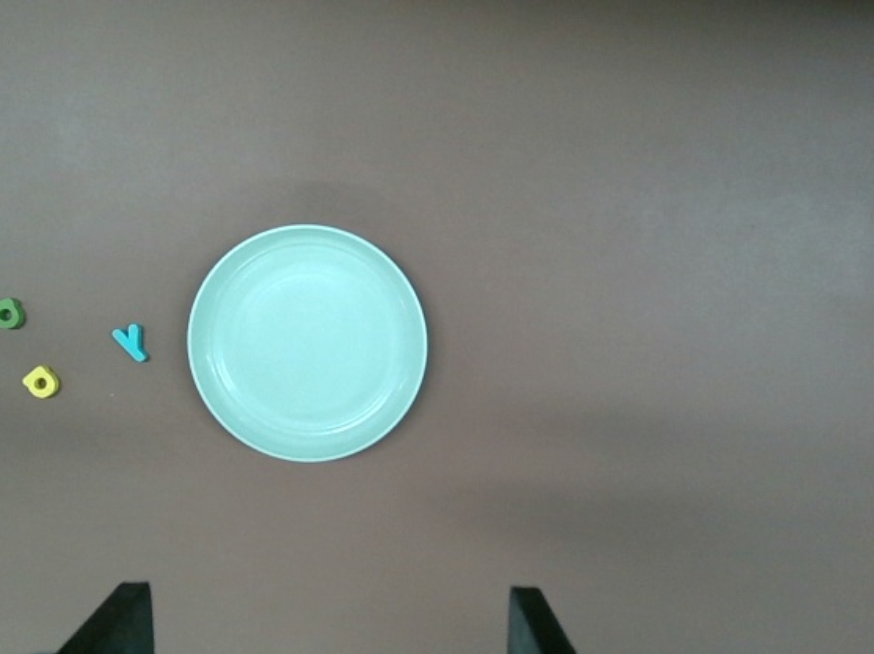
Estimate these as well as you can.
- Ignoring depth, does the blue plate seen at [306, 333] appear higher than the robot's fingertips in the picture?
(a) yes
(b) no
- a
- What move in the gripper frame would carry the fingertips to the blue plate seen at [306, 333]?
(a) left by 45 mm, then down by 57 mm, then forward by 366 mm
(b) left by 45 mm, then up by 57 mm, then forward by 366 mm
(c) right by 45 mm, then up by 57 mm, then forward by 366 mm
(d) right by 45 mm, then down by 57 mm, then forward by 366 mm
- b
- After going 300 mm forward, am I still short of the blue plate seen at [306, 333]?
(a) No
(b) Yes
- b
